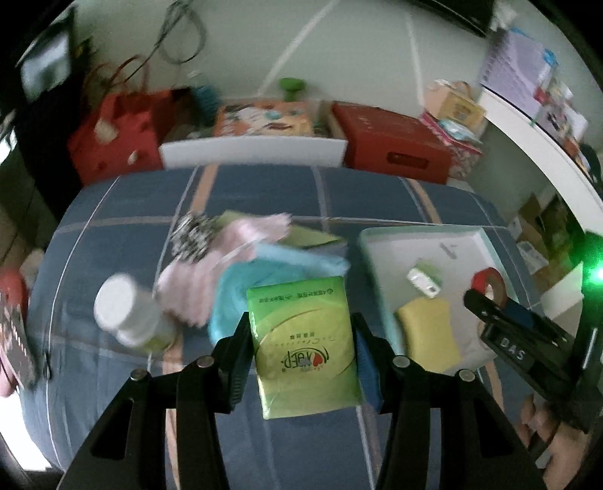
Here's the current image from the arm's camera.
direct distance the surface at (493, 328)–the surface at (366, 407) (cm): 16.6
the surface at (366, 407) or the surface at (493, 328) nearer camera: surface at (493, 328)
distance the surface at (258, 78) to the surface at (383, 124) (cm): 39.5
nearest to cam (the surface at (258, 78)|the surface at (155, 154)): surface at (155, 154)
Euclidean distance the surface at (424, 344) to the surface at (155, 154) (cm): 59.6
